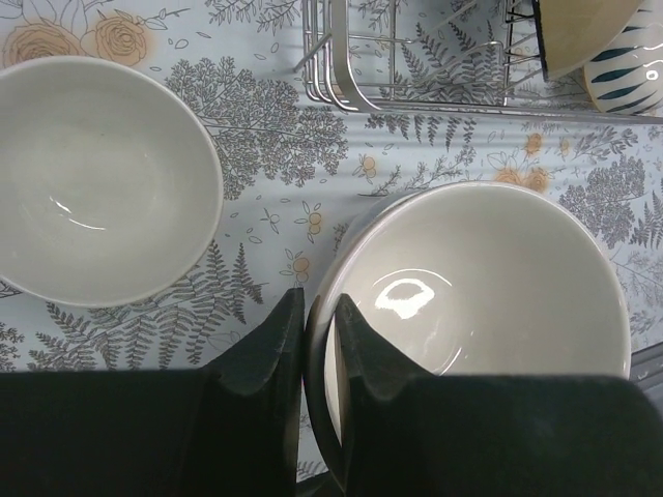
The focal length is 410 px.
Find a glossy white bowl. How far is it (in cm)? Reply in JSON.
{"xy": [111, 183], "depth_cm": 24.6}
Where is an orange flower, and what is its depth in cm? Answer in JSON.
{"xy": [116, 40], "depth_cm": 23.2}
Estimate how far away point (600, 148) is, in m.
0.427
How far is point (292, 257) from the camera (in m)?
0.307
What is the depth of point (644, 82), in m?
0.326
